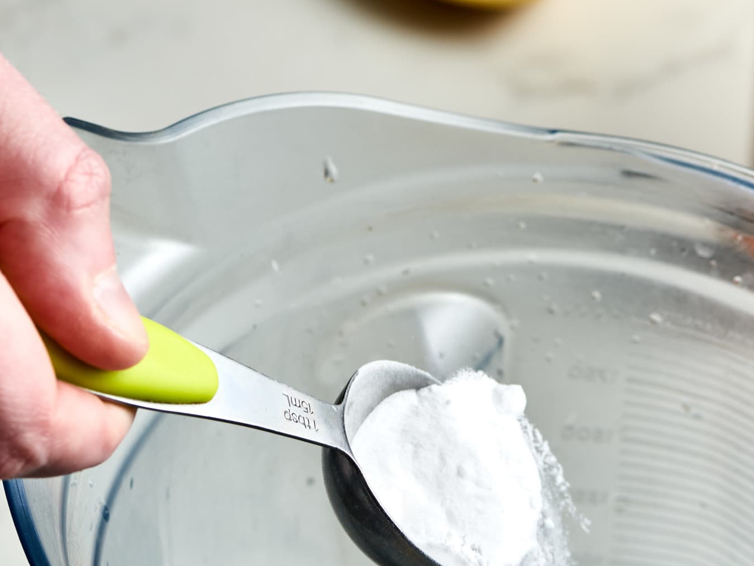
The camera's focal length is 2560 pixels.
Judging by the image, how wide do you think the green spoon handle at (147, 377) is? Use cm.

around 1.6 centimetres

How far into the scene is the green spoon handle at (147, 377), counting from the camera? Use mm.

around 479 millimetres

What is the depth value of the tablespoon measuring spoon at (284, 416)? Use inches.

around 20.4 inches

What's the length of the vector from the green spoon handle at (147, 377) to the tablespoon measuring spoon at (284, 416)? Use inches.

around 1.8 inches

